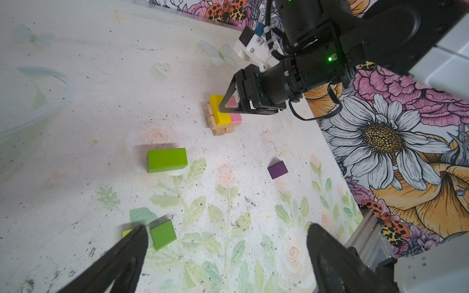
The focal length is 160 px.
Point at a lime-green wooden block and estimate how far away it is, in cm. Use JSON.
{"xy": [163, 160], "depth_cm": 26.6}
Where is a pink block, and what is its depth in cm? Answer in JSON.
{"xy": [237, 119], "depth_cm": 35.7}
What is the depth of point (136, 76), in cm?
32.5
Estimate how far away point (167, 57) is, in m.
0.379
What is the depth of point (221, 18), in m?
0.556
